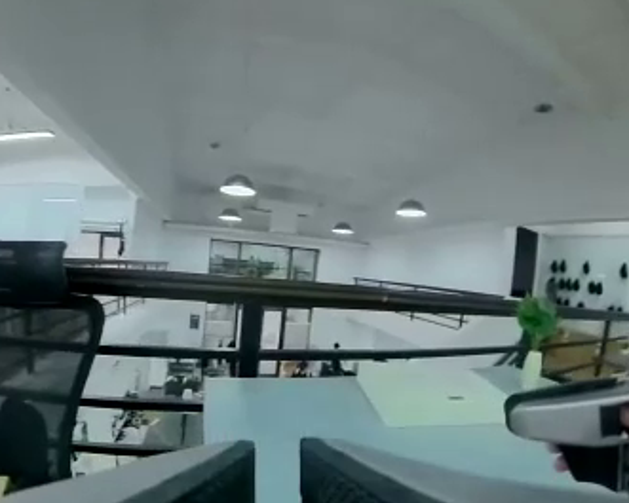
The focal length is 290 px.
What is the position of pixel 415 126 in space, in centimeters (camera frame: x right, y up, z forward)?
(154.7, 194.8, 429.4)

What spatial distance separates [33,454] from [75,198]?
5.068 m

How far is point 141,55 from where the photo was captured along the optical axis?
247.5 cm

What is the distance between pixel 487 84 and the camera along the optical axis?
317.8 centimetres

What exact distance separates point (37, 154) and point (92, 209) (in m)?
1.370

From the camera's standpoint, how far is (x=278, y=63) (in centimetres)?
331.7

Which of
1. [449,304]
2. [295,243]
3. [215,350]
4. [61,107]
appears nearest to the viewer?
[215,350]

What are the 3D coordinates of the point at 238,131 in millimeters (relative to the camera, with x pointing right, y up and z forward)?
(-1225, 2036, 4631)

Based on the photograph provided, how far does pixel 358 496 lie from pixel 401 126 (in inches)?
194.88

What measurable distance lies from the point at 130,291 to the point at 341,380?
0.629 m

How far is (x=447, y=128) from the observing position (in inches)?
165.42

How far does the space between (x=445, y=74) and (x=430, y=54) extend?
0.388 meters

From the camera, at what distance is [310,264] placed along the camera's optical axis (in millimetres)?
7382

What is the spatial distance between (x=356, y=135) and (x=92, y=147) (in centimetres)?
379.6

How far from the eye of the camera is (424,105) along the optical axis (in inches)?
150.98

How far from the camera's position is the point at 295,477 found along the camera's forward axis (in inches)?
12.51

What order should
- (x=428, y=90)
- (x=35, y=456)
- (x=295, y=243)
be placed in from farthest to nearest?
(x=295, y=243) > (x=428, y=90) > (x=35, y=456)

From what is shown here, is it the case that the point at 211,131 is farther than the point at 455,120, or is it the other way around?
the point at 211,131

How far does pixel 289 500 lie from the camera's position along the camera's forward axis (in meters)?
0.272

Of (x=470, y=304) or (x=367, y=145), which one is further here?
(x=367, y=145)

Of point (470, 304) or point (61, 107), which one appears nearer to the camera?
point (470, 304)

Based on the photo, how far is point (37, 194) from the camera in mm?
3496

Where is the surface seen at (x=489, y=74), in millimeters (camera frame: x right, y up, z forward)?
(2086, 2160, 3027)
